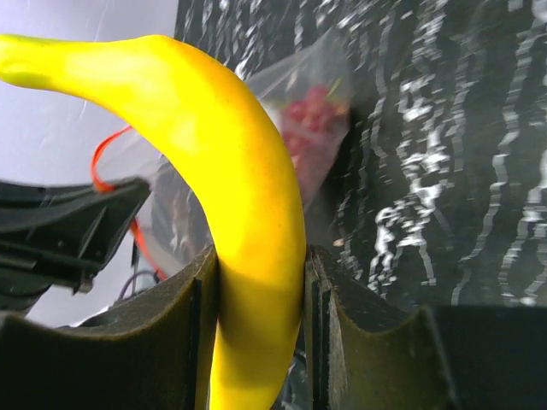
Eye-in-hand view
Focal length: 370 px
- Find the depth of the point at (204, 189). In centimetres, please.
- about 11.2 cm
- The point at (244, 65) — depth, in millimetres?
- about 583 mm
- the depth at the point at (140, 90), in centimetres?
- about 10.3 cm
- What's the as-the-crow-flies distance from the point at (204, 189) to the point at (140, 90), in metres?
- about 0.033 m
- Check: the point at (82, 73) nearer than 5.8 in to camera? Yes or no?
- yes
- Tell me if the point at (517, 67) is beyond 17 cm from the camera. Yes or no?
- yes
